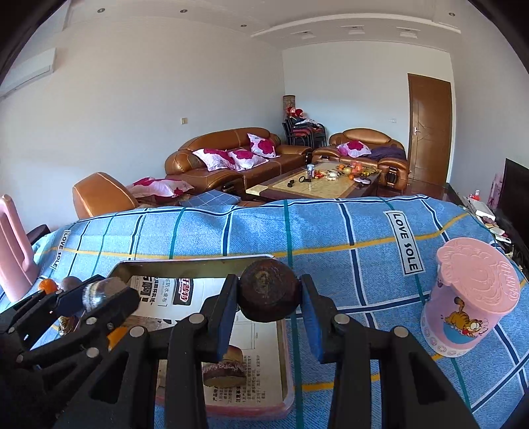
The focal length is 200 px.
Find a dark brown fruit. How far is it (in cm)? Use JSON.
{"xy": [269, 297], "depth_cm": 10.4}
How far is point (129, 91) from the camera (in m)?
1.519
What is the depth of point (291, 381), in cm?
9.4
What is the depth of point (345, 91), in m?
3.078
